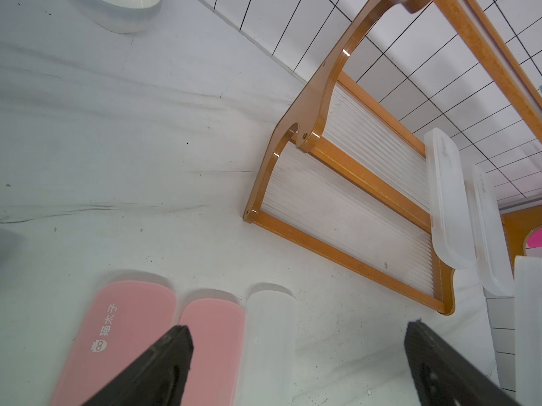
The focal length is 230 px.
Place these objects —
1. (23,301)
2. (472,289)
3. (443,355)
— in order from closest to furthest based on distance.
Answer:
(443,355) → (23,301) → (472,289)

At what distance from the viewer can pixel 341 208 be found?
440 mm

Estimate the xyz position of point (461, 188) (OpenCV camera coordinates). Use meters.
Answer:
(0.300, -0.021, 0.334)

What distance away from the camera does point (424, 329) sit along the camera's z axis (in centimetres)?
8.0

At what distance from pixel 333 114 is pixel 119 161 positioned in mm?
266

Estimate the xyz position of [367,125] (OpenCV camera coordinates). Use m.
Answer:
(0.133, -0.100, 0.301)

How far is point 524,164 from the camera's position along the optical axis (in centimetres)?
54.2

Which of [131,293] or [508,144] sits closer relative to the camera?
[131,293]

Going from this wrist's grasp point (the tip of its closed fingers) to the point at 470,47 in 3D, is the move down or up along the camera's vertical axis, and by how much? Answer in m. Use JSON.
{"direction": "up", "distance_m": 0.160}

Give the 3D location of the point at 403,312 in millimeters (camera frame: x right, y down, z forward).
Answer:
(270, 208, 440)

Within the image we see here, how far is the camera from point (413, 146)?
34.6 cm

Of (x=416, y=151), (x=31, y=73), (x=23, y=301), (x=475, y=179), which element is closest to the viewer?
(x=23, y=301)

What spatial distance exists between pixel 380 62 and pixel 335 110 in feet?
0.990

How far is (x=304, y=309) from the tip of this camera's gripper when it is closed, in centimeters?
27.4

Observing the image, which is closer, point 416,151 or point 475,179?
point 416,151

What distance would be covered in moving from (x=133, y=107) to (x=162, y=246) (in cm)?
18.0

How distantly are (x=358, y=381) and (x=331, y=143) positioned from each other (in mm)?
351

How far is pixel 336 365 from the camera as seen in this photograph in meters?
0.342

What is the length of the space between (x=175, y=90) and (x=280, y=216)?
240 mm

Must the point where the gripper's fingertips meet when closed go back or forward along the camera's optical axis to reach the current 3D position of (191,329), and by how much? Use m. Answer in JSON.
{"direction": "forward", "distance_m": 0.164}

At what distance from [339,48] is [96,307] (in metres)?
0.365

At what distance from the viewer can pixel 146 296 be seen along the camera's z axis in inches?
10.30

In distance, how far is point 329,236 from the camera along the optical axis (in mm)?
406

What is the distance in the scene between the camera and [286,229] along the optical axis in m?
0.350

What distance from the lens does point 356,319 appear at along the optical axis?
15.12 inches

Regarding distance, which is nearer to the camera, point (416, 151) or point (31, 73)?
point (31, 73)

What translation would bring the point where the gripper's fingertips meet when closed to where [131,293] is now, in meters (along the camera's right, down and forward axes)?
(-0.157, 0.040, 0.164)
